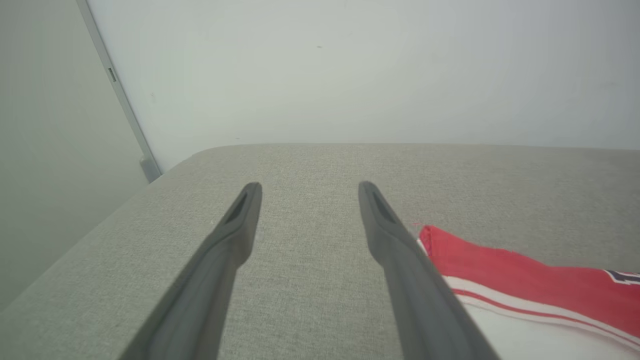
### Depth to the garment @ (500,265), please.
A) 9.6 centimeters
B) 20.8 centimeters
B)

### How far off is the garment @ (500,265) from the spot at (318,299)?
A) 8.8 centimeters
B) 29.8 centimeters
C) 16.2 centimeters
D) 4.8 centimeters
C)

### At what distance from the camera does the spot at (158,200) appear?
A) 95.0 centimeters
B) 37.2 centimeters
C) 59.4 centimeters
B)

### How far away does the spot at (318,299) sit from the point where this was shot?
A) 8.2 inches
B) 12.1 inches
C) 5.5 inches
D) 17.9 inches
A)

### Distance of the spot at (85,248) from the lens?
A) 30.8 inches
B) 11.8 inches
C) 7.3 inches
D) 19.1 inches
B)

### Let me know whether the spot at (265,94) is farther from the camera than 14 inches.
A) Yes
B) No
A)

